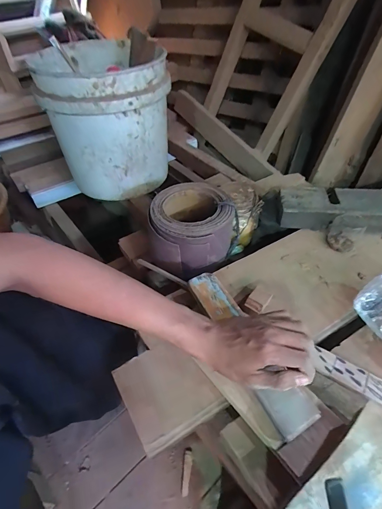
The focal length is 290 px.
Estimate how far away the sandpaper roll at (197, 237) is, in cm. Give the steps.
Endpoints: (188, 182), (188, 280)
Physical span ≈ 20.1 cm
Span in the image = 280 - 182 = 98 px
Distance = focal length * physical span / span in the image = 290 * 20.1 / 98 = 59.5 cm
